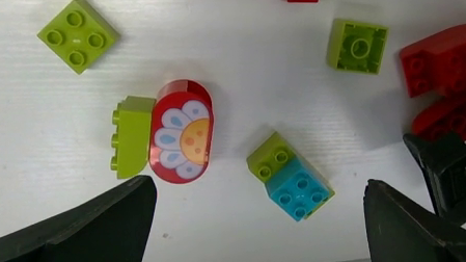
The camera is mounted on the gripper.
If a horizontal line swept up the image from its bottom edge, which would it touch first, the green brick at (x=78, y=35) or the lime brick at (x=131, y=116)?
the lime brick
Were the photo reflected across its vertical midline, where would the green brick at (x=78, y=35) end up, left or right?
right
